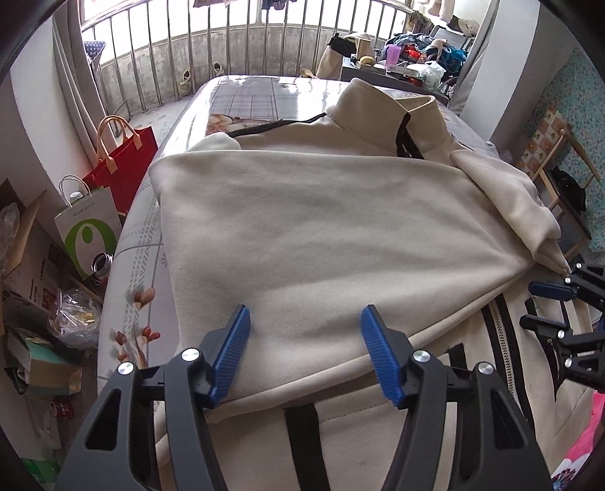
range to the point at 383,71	0.792m.
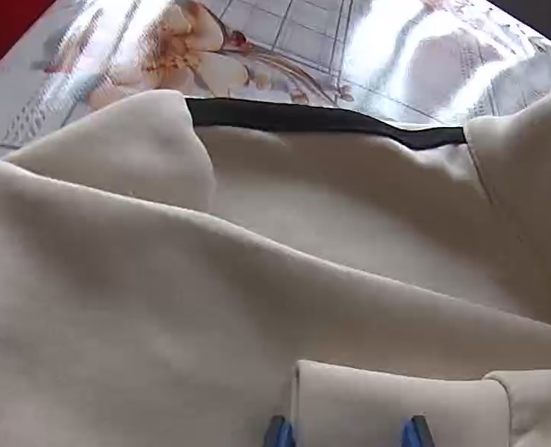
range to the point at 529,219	0.173m.
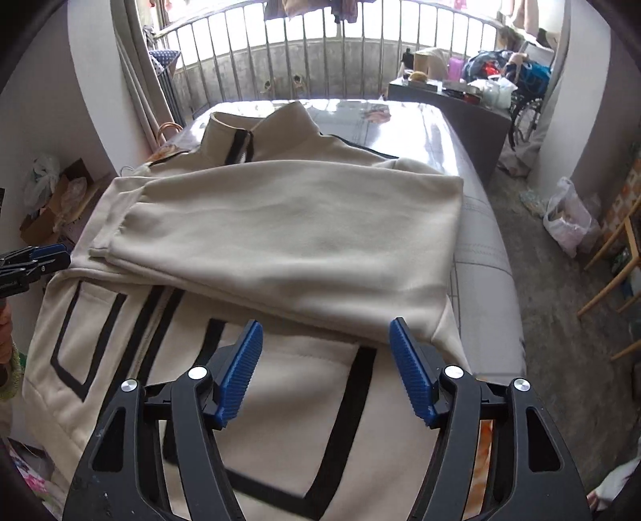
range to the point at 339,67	1.509m.
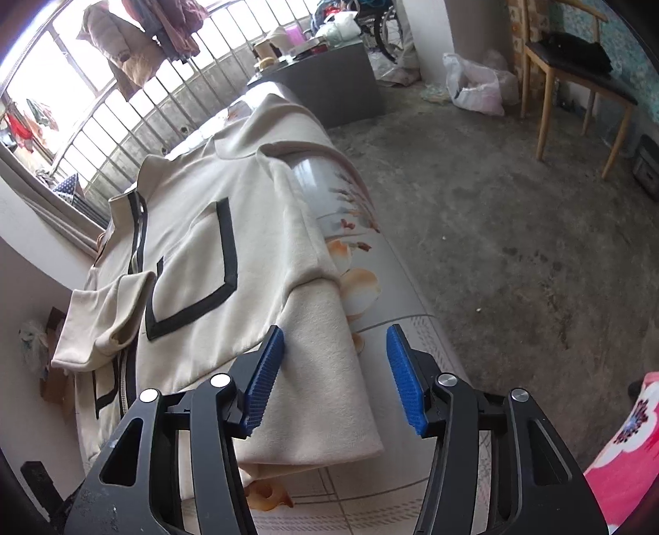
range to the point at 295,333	0.123m.
